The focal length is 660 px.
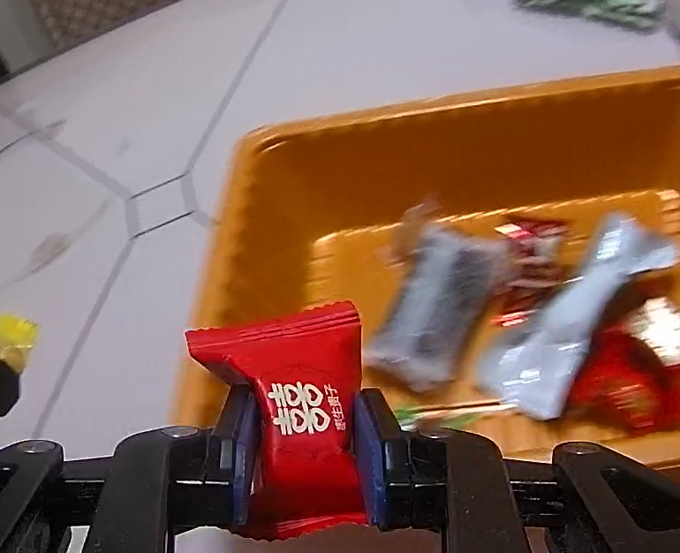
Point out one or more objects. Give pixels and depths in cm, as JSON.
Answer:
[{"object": "red candy", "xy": [306, 420], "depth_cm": 13.5}]

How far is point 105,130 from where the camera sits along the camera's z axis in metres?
0.551

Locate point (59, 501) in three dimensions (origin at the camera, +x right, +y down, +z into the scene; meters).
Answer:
(-0.039, 0.032, 0.084)

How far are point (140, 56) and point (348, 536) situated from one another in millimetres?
534

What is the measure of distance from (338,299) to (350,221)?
5.2cm

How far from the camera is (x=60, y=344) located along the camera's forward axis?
0.396 meters

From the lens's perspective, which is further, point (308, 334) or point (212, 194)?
point (212, 194)

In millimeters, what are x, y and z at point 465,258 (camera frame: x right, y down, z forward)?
(63, -9, 329)

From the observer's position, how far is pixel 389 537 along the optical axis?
27.4cm

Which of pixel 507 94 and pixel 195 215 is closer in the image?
pixel 507 94

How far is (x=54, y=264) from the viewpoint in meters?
0.448

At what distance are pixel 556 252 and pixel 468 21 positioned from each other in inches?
11.34

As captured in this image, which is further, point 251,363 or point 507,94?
point 507,94

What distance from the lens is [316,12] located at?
59.5 cm

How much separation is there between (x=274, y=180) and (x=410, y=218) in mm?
79

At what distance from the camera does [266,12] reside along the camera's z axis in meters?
0.623

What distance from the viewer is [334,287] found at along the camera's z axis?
1.208ft

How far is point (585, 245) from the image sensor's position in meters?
0.339
